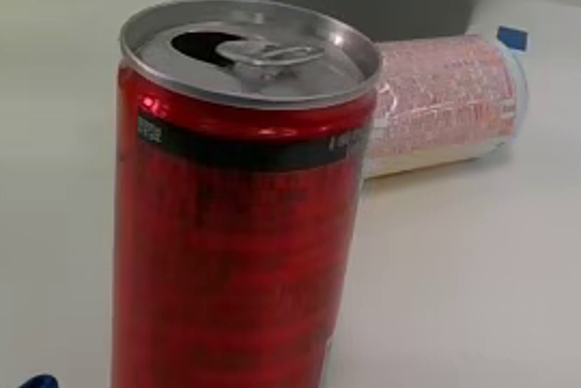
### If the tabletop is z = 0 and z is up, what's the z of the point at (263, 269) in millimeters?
70

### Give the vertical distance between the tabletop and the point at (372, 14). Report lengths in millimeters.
18

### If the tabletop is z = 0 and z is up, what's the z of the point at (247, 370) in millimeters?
43

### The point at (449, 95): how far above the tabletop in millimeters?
41

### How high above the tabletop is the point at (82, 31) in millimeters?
0

